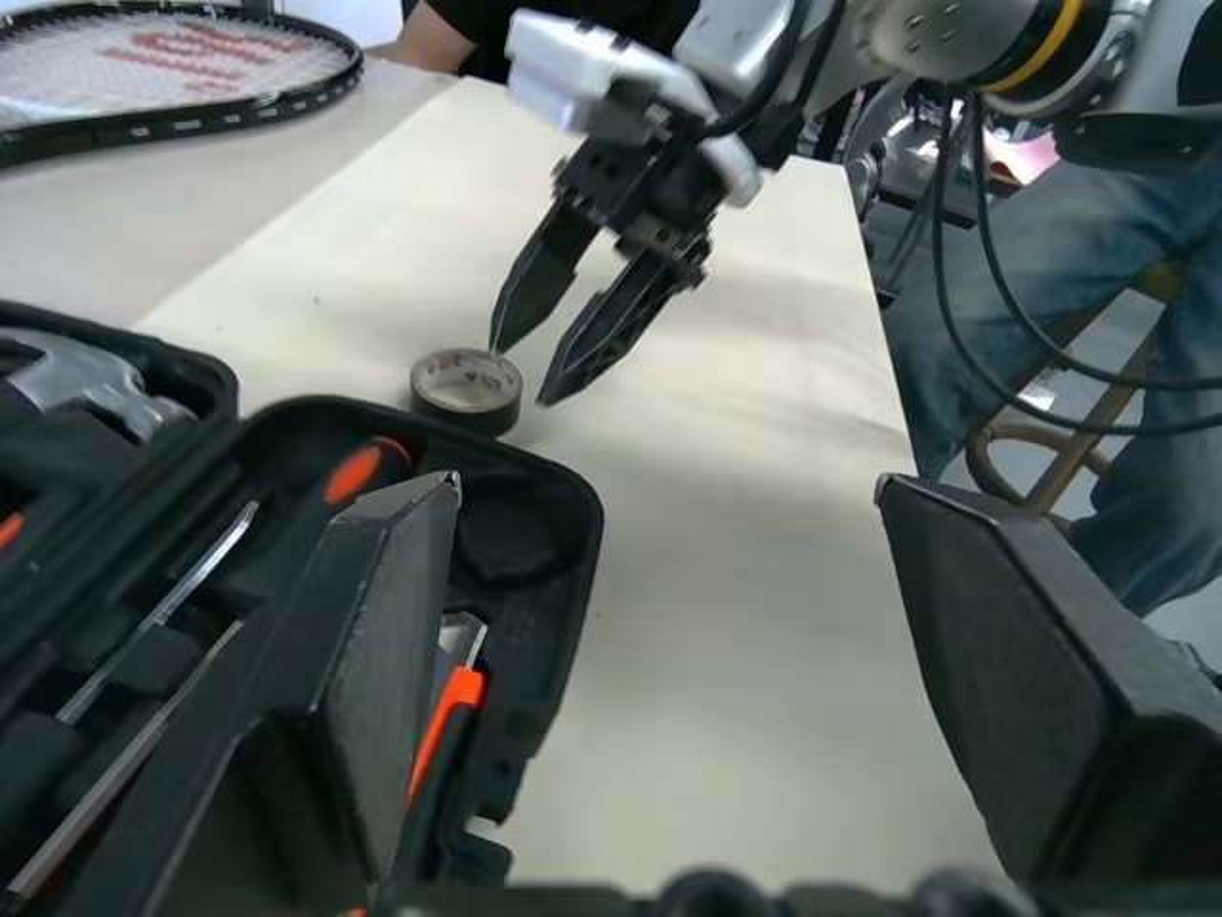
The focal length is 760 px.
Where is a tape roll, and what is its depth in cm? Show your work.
Location: (468, 390)
Edge pixels: (412, 368), (521, 404)
Size in pixels = √((521 - 412)² + (404 - 368)²) = 115 px
Real size ≈ 4.8 cm
Depth = focal length · real size / size in pixels = 760 · 4.8 / 115 = 31.7 cm
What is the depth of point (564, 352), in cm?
28.8
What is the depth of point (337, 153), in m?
0.50
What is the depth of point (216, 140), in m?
0.47
